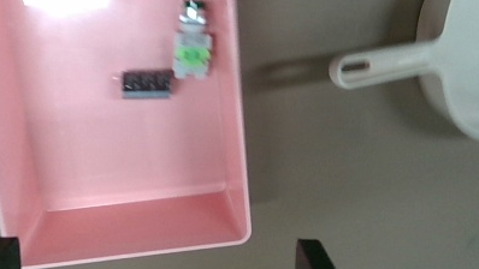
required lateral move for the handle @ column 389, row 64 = right
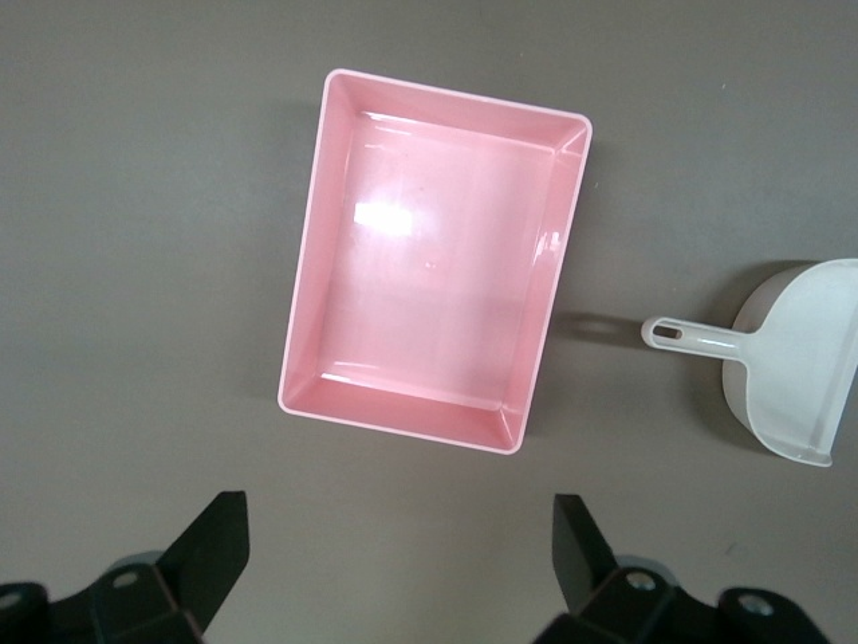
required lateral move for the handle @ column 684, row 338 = right
